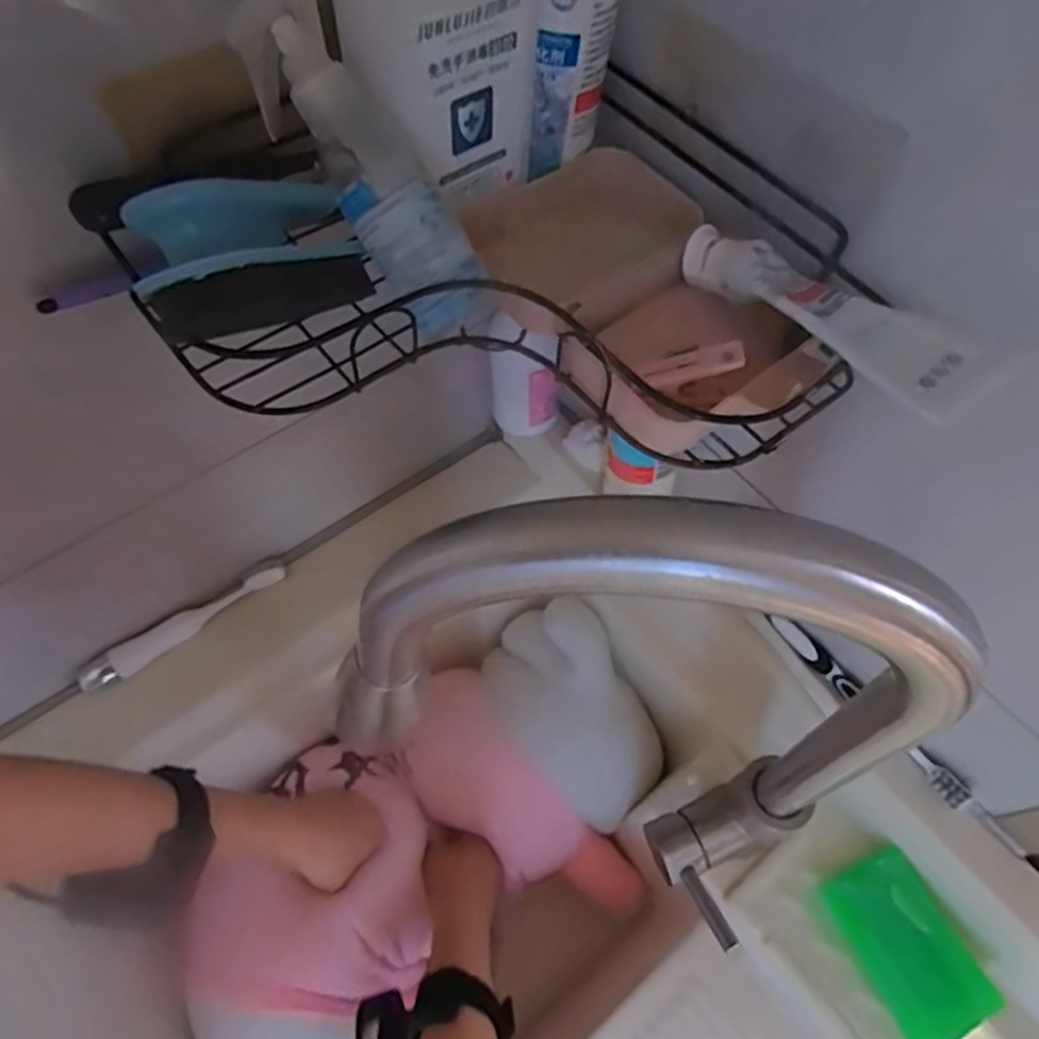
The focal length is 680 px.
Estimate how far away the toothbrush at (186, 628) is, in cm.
56.8
